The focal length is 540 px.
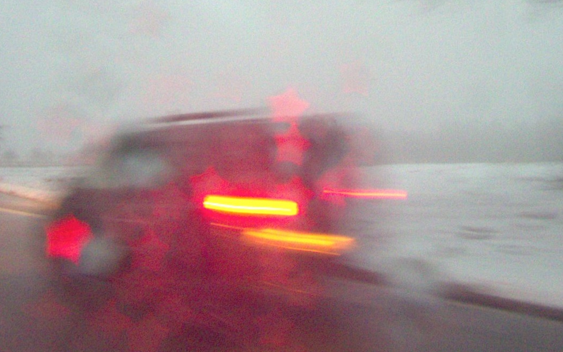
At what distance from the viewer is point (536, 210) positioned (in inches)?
329

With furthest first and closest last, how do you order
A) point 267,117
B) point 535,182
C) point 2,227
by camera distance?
1. point 2,227
2. point 535,182
3. point 267,117

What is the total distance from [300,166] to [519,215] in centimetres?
590

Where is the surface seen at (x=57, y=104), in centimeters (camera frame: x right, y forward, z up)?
(-122, 302, 38)

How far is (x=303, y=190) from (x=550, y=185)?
7.25 meters

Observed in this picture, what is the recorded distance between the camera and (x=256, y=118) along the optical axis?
13.5 feet

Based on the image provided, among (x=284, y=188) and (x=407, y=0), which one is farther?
(x=284, y=188)

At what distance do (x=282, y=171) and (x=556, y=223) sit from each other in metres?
6.04

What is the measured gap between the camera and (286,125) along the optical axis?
386 centimetres

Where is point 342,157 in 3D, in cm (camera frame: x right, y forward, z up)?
(41, 354, 12)

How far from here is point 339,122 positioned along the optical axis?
3.67 meters

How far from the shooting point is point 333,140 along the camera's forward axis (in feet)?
11.8

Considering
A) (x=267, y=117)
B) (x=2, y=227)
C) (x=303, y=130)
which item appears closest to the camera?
(x=303, y=130)

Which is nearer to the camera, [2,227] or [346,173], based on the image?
[346,173]

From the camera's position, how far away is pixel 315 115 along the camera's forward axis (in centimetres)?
366

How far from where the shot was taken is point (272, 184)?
3.67 meters

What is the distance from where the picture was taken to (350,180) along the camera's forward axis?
360 centimetres

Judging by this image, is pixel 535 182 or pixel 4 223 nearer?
pixel 535 182

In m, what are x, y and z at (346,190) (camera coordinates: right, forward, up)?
(0.44, 3.55, -0.09)

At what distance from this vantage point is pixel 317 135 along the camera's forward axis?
12.1ft

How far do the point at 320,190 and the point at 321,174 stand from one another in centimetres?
11

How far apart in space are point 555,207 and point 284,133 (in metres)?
6.18

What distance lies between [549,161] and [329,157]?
22.6 ft
